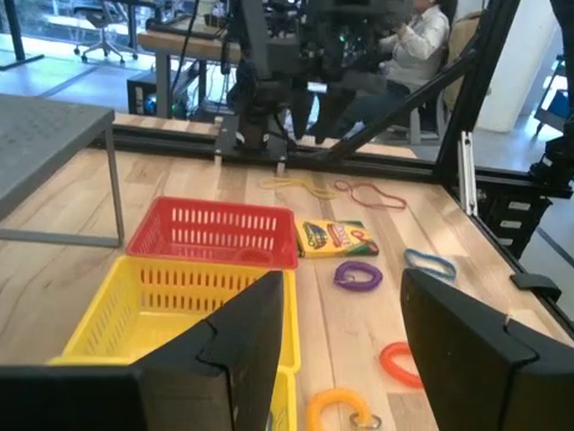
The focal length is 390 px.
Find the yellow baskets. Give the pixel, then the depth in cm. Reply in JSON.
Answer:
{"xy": [193, 305], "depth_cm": 36.2}

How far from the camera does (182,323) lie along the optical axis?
0.355m

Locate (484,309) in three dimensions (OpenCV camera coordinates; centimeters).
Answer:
(4.0, 1.9, 7.6)

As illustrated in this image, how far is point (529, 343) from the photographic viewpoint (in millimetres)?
62

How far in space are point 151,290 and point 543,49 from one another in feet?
13.669

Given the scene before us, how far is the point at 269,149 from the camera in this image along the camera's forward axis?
0.687 metres

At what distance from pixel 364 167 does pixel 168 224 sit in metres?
0.387

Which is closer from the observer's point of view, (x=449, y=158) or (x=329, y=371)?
(x=329, y=371)

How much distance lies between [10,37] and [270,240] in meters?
4.652

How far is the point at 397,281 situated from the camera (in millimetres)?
449

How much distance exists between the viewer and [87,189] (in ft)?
1.792

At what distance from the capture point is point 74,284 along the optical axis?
0.386m

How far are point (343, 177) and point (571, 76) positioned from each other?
1.441 ft

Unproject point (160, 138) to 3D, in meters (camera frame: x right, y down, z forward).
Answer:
(-0.222, -0.137, 0.703)

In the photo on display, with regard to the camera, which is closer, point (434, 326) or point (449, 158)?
point (434, 326)

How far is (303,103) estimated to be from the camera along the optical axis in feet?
1.711

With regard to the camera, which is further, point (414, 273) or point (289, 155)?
point (289, 155)

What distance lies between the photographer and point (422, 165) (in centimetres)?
74.2
